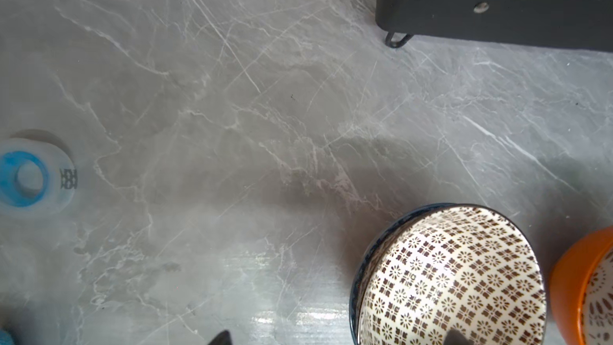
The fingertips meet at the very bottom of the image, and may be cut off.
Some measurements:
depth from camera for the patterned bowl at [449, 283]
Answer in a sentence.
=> The estimated depth of the patterned bowl at [449, 283] from the camera is 180 mm.
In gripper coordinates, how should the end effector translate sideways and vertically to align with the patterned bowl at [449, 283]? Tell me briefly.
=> Go 74 mm right and 44 mm down.
